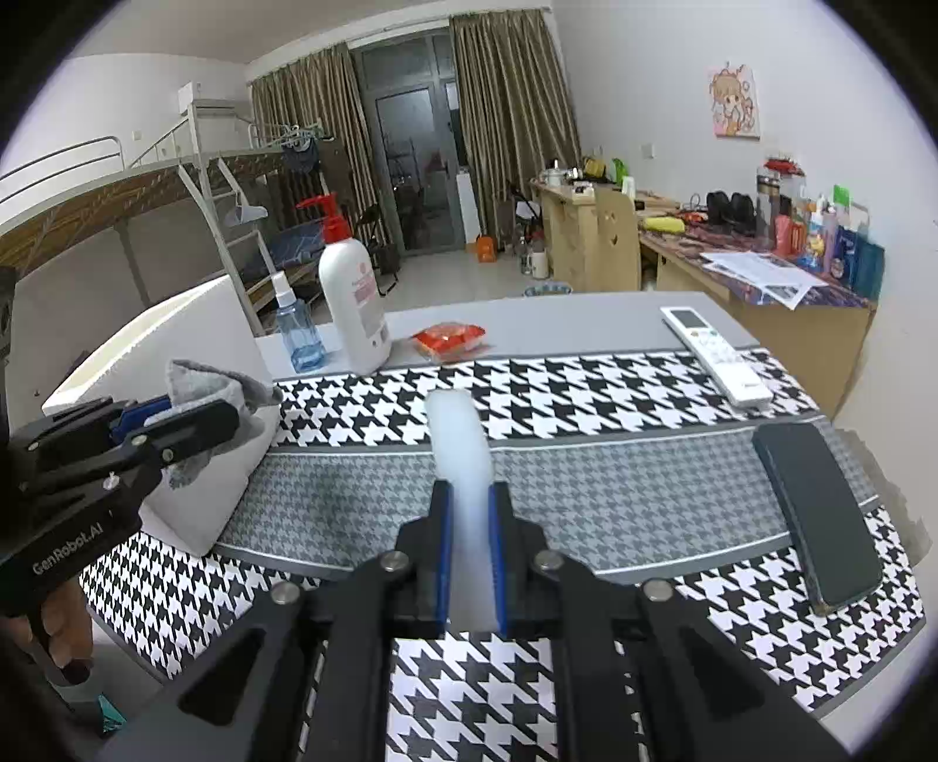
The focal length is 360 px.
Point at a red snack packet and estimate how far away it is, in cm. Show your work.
Location: (449, 340)
Opposite edges: (416, 343), (484, 337)
Size in the image = √((484 - 416)² + (343 - 337)²) = 68 px
Physical size ≈ 7.6 cm
Depth = focal length × physical size / size in the image = 360 × 7.6 / 68 = 40.2 cm
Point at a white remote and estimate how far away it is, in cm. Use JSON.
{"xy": [716, 352], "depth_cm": 29.5}
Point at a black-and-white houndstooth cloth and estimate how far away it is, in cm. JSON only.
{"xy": [587, 399], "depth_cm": 30.2}
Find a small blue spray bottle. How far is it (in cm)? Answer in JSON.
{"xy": [296, 334], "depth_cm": 39.7}
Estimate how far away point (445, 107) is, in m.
2.817
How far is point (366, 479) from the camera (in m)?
0.264
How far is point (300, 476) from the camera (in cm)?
27.4
